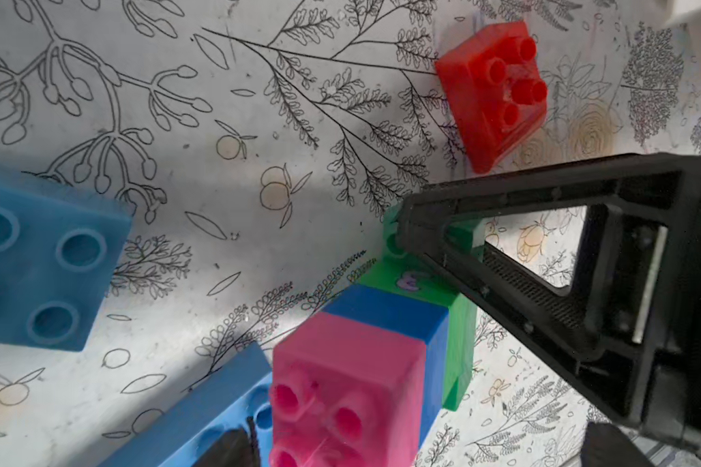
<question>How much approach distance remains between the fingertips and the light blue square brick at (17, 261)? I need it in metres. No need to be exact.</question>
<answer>0.02 metres</answer>
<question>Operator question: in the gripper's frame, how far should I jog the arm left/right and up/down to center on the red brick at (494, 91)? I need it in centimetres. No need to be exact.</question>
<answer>right: 3 centimetres, up: 4 centimetres</answer>
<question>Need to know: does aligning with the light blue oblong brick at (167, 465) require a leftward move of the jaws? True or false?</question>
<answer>true</answer>
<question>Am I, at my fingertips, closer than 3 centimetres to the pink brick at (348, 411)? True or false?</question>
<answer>true</answer>
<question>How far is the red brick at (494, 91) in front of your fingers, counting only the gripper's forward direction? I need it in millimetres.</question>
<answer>102 millimetres</answer>
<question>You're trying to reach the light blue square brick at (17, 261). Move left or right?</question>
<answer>left</answer>
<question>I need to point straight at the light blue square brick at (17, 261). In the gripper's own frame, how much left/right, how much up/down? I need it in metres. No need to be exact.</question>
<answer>left: 0.08 metres, up: 0.03 metres</answer>
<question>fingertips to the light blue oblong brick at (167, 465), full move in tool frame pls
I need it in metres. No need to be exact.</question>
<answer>left: 0.07 metres, down: 0.03 metres, forward: 0.02 metres</answer>
